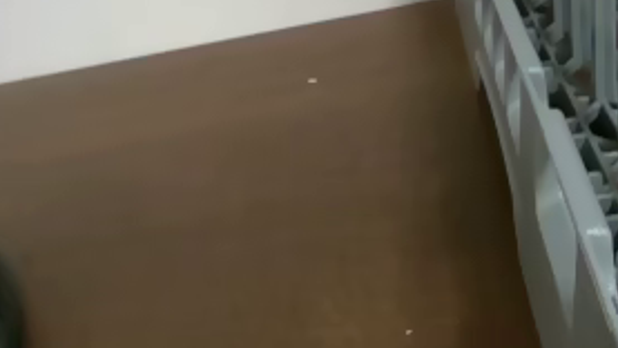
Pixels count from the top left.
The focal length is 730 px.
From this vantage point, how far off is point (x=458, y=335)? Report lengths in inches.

12.3 in

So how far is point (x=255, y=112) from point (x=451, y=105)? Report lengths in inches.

5.4 in

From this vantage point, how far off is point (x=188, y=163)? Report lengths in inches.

18.8 in

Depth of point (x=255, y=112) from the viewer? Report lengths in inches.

20.1 in

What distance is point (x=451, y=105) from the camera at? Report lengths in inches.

18.1 in

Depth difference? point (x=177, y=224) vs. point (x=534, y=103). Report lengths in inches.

6.6 in

